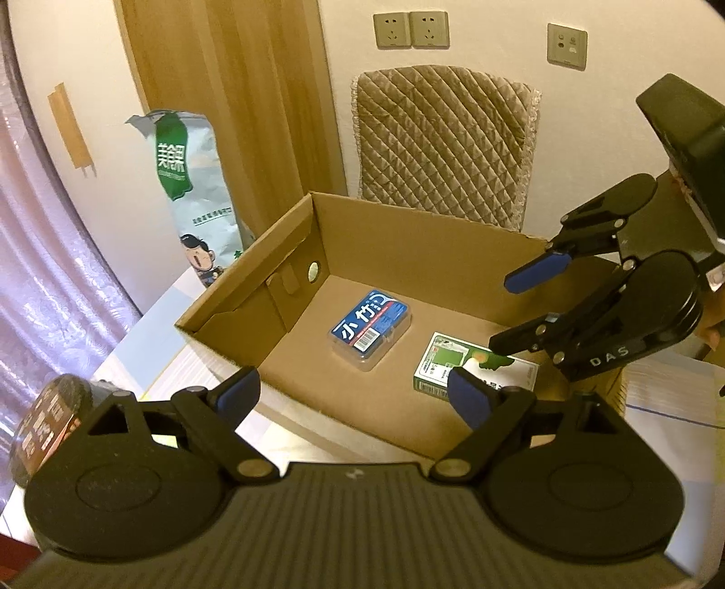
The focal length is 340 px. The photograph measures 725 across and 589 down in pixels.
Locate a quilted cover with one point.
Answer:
[444, 136]

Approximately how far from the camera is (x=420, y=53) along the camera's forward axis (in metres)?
0.594

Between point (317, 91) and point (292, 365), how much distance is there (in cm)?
65.4

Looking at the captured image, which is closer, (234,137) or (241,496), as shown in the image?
(241,496)

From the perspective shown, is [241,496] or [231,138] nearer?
[241,496]

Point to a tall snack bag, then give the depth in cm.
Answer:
(195,190), 31.9 cm

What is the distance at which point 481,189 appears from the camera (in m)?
0.674

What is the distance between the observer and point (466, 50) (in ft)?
1.789

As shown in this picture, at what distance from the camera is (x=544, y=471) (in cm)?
5.3

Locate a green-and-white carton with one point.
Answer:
[471,367]

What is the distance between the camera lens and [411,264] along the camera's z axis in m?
0.368

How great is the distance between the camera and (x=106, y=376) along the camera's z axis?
36.8 cm

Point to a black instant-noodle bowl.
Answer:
(45,426)

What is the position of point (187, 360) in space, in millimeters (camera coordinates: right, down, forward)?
(-209, 89, 378)

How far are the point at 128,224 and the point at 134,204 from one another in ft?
0.401

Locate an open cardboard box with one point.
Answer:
[245, 281]

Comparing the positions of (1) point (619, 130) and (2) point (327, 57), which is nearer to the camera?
(1) point (619, 130)

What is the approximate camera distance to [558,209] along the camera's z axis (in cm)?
69.5

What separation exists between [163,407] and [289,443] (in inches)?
9.53

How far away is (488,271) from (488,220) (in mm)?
438

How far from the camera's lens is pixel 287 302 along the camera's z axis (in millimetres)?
375

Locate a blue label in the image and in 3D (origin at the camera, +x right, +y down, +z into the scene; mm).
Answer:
[370,329], at (16, 40, 344)

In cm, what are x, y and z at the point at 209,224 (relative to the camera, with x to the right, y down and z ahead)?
(-16.1, -7.2, 34.5)
